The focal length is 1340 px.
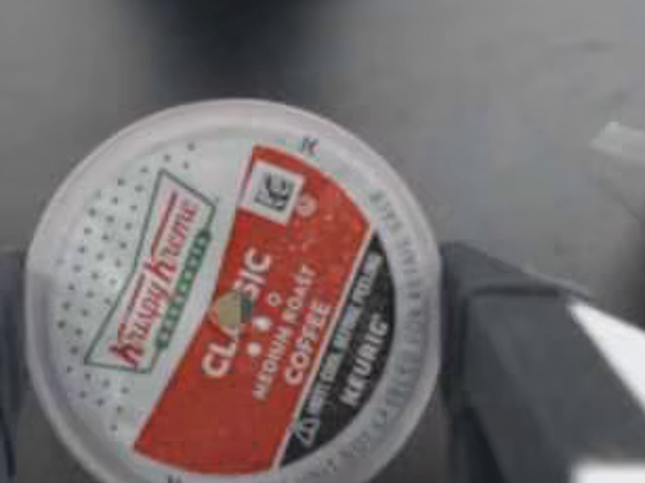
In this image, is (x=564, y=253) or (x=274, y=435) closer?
(x=274, y=435)

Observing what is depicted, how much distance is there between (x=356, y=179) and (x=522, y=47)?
1.515ft

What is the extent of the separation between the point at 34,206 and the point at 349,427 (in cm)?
37.4

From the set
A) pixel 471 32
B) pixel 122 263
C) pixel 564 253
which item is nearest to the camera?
pixel 122 263

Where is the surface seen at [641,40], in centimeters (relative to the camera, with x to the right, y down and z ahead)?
(13.4, -8.4, 57.9)

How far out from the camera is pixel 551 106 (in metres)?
0.54

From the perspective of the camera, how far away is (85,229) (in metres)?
0.12

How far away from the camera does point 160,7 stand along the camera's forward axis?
0.58 m

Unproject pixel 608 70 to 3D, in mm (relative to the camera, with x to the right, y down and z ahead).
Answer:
(116, -70, 562)

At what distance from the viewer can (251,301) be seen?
12.4 cm

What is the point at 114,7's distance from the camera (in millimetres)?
582

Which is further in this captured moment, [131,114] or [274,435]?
[131,114]

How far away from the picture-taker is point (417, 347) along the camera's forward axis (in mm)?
125

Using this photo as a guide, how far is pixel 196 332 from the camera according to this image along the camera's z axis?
0.12 m

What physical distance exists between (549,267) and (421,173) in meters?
0.07

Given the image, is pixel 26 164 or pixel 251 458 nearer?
pixel 251 458

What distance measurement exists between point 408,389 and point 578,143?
1.356ft

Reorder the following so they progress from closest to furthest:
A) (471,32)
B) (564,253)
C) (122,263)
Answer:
(122,263)
(564,253)
(471,32)

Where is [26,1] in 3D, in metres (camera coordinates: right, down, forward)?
(-0.130, -0.106, 0.584)

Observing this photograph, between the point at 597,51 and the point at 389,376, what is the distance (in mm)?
469

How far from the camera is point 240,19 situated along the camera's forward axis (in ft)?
1.90

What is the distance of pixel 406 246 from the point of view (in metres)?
0.12
